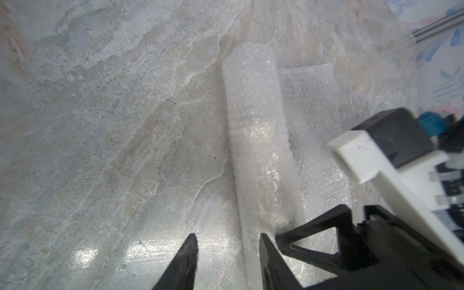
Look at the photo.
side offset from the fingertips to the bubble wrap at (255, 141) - Right: 3.0cm.
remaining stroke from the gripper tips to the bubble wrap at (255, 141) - 10.4cm.
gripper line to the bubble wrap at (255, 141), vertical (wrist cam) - Up: 1.1cm.
